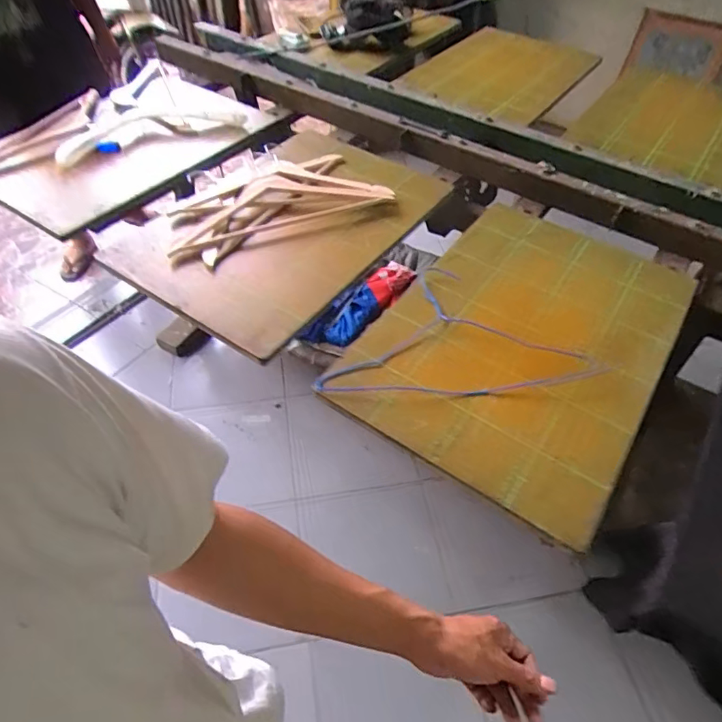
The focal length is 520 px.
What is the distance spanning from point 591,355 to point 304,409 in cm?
118.0

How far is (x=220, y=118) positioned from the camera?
48.17 inches

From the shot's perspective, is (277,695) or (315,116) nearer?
(277,695)

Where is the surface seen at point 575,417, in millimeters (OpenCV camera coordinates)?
(297, 79, 717)

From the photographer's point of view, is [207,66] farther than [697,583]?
Yes

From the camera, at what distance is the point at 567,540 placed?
1.987 feet

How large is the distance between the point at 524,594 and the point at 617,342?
944 mm

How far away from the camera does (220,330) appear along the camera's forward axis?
0.801 metres

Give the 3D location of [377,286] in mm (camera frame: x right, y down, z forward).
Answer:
(54, -251, 1742)

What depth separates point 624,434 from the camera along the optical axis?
0.710 metres

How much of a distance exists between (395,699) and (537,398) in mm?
946

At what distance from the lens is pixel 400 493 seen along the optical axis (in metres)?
1.644

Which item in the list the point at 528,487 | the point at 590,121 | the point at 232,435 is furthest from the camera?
the point at 232,435

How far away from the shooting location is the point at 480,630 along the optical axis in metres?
0.512

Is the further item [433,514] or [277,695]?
[433,514]

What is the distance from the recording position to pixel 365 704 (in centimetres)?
125.4

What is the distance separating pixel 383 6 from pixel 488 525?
5.426 feet

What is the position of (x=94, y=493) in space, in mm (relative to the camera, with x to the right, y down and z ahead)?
(-121, 60, 235)

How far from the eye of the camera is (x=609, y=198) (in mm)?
1019

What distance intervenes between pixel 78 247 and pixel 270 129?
137.3cm

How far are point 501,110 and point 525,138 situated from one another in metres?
0.369

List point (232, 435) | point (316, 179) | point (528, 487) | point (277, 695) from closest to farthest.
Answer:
point (277, 695) → point (528, 487) → point (316, 179) → point (232, 435)

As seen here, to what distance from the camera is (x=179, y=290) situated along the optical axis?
84.6cm
